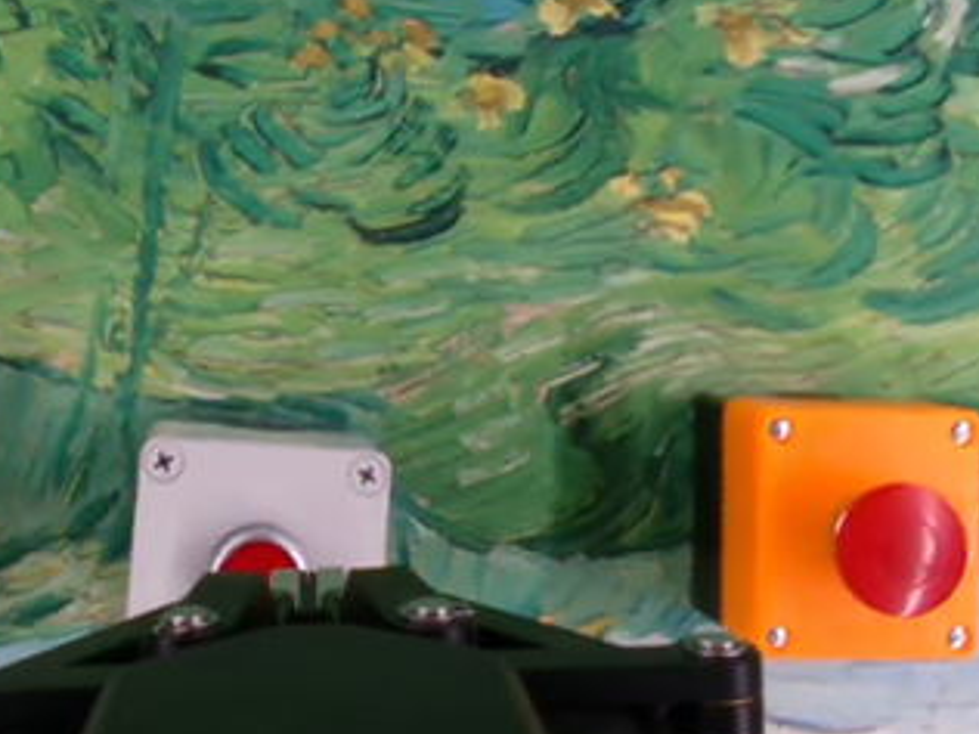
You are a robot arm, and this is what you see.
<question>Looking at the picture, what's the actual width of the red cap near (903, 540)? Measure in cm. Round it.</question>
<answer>Best guess: 4 cm.</answer>
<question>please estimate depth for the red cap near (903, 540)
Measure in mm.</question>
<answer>Approximately 417 mm.</answer>
